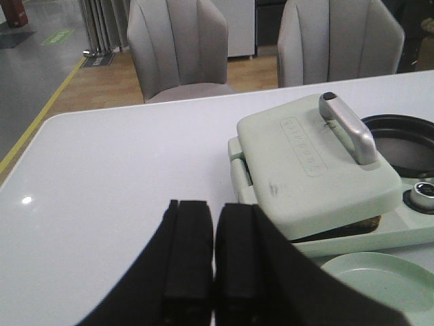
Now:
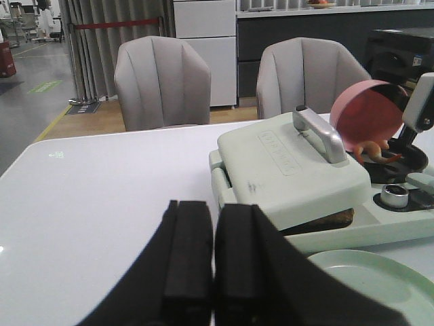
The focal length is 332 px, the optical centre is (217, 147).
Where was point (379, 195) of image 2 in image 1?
[409, 192]
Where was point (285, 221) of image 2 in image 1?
[309, 228]
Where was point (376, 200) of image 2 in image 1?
[406, 198]
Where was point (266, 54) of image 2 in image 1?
[288, 6]
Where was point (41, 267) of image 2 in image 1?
[66, 261]
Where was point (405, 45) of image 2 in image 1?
out of view
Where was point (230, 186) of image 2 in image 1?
[251, 183]
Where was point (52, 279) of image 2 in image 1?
[78, 274]
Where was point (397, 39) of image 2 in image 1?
out of view
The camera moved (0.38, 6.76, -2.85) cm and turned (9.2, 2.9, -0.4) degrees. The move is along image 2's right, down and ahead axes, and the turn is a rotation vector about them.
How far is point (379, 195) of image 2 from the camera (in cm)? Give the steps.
Same point in image 1: (409, 192)
Lens distortion: small
Corrected for the turn = (409, 192) rotated by (-9.2, -2.9, 0.4) degrees = (393, 247)
Disparity in y = 247 - 195 = 52 px
Pixels from centre = 247 - 147 = 100 px
Depth = (focal length * move down - pixels from centre * move ahead) / disparity = (332 * 6.76 - 100 * (-2.85)) / 52 = (2244.32 - (-285)) / 52 = 2529.32 / 52 = 48.6 cm
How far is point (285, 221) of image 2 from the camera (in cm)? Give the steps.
Same point in image 1: (309, 228)
Lens distortion: small
Corrected for the turn = (309, 228) rotated by (-9.2, -2.9, 0.4) degrees = (295, 286)
Disparity in y = 286 - 221 = 65 px
Pixels from centre = 286 - 147 = 139 px
Depth = (focal length * move down - pixels from centre * move ahead) / disparity = (332 * 6.76 - 139 * (-2.85)) / 65 = (2244.32 - (-396.15)) / 65 = 2640.47 / 65 = 40.6 cm
